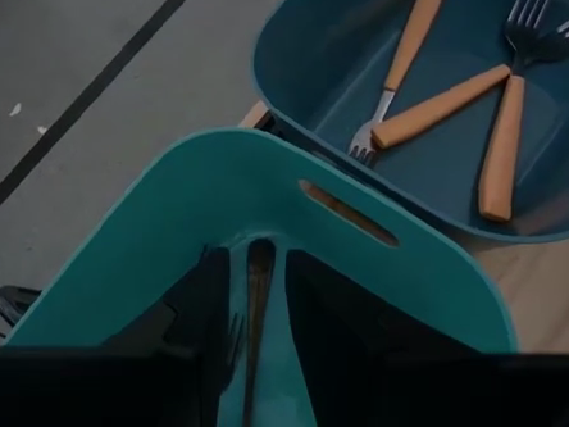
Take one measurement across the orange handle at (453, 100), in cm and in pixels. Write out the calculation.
Physical size ≈ 11.1 cm
Opposite edges: (375, 140), (509, 73)
Size in pixels = √((509 - 375)² + (140 - 73)²) = 150 px
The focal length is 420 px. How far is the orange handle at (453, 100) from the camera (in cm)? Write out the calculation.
Depth = focal length · physical size / size in pixels = 420 · 11.1 / 150 = 31.1 cm
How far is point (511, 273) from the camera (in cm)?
26.5
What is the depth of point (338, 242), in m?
0.257
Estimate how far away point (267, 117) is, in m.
0.333
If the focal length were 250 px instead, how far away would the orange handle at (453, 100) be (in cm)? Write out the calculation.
Depth = focal length · physical size / size in pixels = 250 · 11.1 / 150 = 18.5 cm
